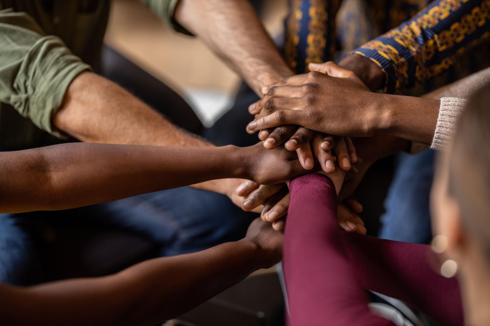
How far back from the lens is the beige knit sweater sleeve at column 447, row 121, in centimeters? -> about 94.8 centimeters
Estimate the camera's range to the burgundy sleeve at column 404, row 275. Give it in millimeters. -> about 859 millimeters
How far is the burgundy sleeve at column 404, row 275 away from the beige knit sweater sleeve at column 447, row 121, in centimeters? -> about 23.9 centimeters
